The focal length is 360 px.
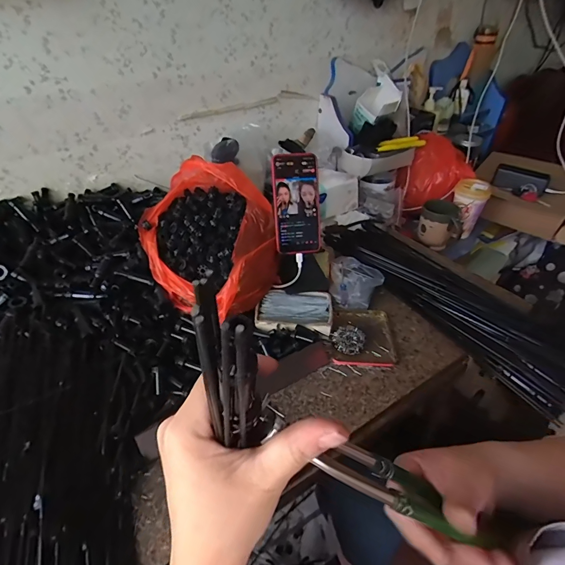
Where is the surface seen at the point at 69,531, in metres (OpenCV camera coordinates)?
(-0.211, 0.247, 0.357)

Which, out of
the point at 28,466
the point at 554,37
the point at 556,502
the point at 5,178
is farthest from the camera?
the point at 554,37

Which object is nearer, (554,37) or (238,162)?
(238,162)

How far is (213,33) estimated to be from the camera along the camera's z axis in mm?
739

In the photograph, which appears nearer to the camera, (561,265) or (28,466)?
(28,466)

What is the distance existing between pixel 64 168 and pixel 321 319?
1.933 ft

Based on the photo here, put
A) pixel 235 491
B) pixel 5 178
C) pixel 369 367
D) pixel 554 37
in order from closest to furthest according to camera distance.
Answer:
pixel 235 491, pixel 369 367, pixel 5 178, pixel 554 37

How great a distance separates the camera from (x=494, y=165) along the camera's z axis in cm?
109.0

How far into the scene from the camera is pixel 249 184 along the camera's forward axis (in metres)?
0.65

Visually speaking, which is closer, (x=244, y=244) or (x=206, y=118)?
(x=244, y=244)

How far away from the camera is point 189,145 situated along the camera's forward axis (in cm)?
83.9

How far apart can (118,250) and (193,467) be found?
55.7cm

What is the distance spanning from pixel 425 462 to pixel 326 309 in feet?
1.22

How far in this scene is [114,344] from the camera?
529 millimetres

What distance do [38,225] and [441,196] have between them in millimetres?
947

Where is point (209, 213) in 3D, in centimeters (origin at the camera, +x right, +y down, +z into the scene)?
(-13.4, -12.6, 66.0)

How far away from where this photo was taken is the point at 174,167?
0.84 meters

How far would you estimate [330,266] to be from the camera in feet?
2.31

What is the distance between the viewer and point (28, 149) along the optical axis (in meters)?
0.67

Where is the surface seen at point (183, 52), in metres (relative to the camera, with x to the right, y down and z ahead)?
(-0.199, -0.464, 0.726)

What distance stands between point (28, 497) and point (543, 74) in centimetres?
176.3

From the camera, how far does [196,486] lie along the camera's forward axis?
0.18 metres

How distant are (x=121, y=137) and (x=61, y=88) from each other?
0.12 m
